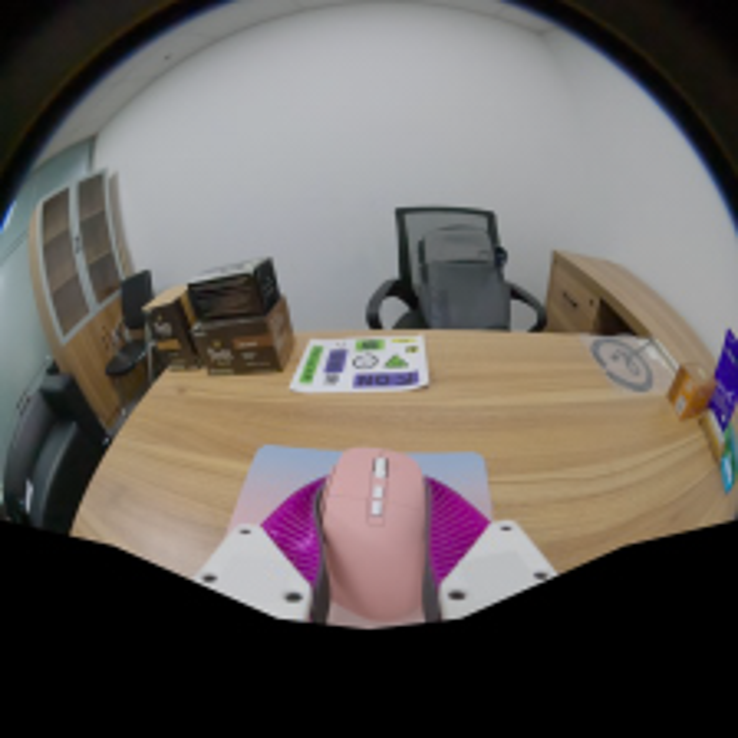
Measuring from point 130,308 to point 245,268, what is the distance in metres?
1.92

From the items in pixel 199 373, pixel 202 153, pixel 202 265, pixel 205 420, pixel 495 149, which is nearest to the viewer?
pixel 205 420

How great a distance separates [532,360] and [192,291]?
1.829 feet

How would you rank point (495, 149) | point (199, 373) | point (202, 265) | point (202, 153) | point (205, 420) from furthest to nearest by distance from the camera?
point (202, 265), point (202, 153), point (495, 149), point (199, 373), point (205, 420)

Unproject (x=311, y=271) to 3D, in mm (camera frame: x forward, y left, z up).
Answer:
(1585, 337, 562)

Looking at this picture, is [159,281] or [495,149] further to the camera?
[159,281]

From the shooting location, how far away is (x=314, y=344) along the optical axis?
1.674 ft

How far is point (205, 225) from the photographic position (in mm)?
1437

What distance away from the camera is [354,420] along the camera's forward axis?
35.7cm

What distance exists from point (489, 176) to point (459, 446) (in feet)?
4.79

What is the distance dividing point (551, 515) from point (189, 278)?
2188 millimetres

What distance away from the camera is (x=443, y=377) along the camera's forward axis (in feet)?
1.33

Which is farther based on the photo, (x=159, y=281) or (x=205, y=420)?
(x=159, y=281)

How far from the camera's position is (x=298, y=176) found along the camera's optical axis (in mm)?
1258

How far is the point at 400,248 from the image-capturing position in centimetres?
107.3

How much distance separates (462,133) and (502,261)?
0.79 metres

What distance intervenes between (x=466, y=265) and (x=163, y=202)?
1.96m

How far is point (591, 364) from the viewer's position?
1.274ft

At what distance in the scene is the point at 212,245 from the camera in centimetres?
151.6

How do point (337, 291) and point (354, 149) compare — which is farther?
point (337, 291)

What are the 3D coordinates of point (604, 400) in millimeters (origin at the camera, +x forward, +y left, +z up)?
(321, -354, -48)

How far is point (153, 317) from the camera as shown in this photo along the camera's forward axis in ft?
1.36

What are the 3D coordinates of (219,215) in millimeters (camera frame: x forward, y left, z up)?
(1400, 919, 935)
